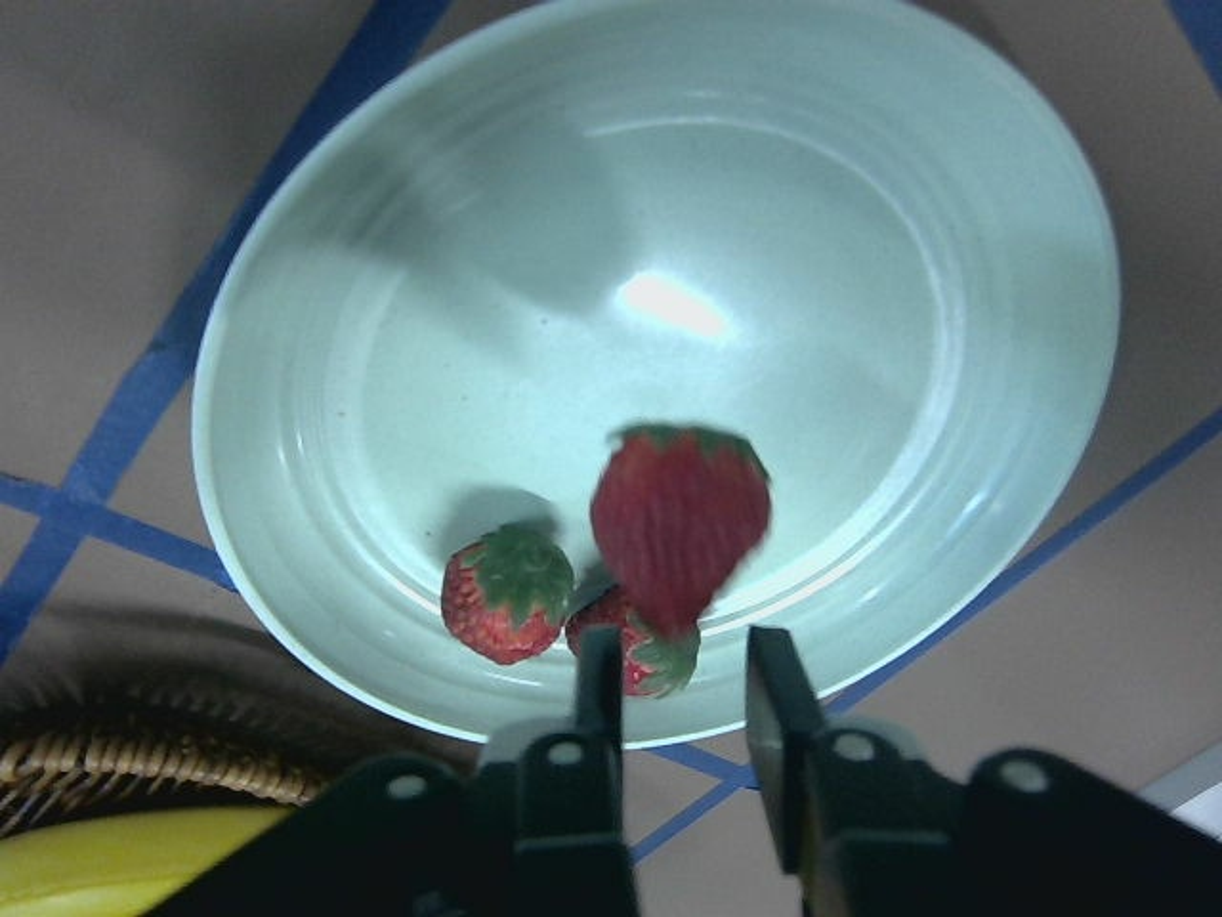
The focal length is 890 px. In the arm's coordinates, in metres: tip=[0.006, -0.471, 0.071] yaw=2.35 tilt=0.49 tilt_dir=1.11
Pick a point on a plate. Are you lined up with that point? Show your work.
Plate: pixel (799, 224)
Spot straight below the gripper: (634, 470)
Error right in the image ≈ 0.036 m
Error up in the image ≈ 0.053 m
Image right, in the arm's axes = (cos(yaw), sin(yaw)) = (cos(2.35), sin(2.35)) = (-0.703, 0.711)
Image up, in the arm's axes = (-sin(yaw), cos(yaw)) = (-0.711, -0.703)
Move = error right × image right + error up × image up = 0.036 × (-0.703, 0.711) + 0.053 × (-0.711, -0.703) = (-0.063, -0.012) m
Goal = tip + move = (0.006, -0.471) + (-0.063, -0.012) = (-0.057, -0.483) m
Length of the move = √((-0.063)² + (-0.012)²) = 0.064 m
Lined up (within 0.02 m)? 0.064 ≥ 0.02, so no
